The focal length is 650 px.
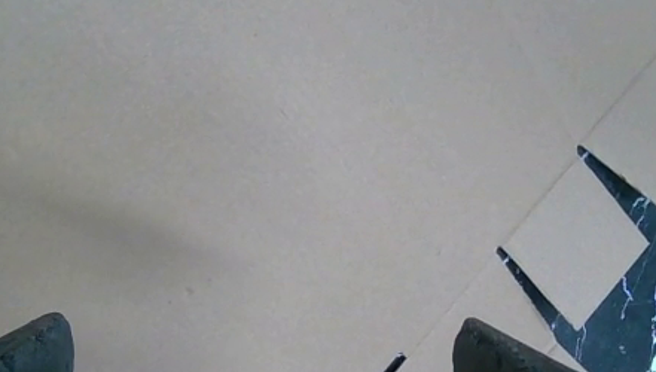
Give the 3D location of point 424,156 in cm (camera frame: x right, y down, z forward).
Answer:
(3.7, -1.1, 25.6)

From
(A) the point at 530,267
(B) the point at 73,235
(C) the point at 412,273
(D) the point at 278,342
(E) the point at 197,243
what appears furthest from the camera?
(A) the point at 530,267

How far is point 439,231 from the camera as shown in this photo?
0.871ft

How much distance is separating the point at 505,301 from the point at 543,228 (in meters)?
0.036

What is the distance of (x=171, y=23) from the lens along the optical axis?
0.203 m

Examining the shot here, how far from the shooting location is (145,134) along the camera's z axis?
20.3 cm

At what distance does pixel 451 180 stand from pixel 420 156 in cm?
1.9

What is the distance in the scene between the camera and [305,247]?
23.7 cm

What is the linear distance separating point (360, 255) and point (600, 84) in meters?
0.134

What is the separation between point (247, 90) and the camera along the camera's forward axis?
21.8 centimetres

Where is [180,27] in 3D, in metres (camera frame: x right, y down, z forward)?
(-0.047, -0.049, 0.204)

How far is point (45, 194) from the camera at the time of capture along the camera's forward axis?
0.191 metres

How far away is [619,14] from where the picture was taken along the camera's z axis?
0.294 meters

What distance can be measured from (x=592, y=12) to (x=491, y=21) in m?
0.054

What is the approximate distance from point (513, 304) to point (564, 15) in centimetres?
12.3

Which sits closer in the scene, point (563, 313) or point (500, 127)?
point (500, 127)

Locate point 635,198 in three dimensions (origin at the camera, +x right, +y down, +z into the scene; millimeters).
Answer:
(146, 7, 319)

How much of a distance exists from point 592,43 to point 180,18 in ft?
0.588

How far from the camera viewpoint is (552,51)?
0.917ft

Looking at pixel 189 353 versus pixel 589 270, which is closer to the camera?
pixel 189 353

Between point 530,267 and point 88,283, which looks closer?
point 88,283

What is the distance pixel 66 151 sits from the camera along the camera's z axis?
0.192 metres

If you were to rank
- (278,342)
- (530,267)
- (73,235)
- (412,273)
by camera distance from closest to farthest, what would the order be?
(73,235), (278,342), (412,273), (530,267)
